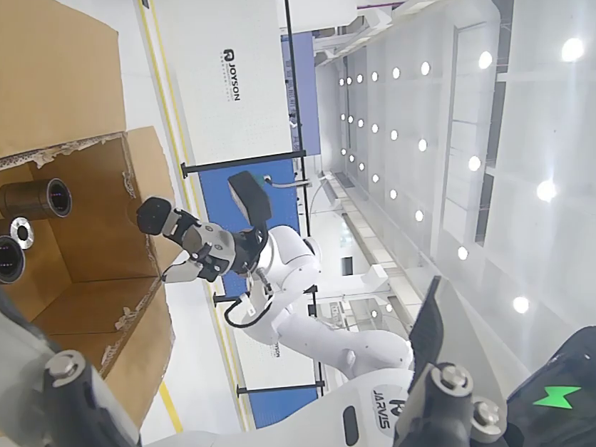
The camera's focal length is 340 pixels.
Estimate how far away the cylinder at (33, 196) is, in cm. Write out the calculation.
True span ~ 4.8 cm
Endpoints: (32, 181), (36, 219)
Span in the image = sqrt((36 - 32)**2 + (219 - 181)**2) = 38 px
Distance = focal length * true span / span in the image = 340 * 4.8 / 38 = 42.9 cm
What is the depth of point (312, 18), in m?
6.414
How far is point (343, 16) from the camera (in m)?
6.398
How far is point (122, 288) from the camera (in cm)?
52.9
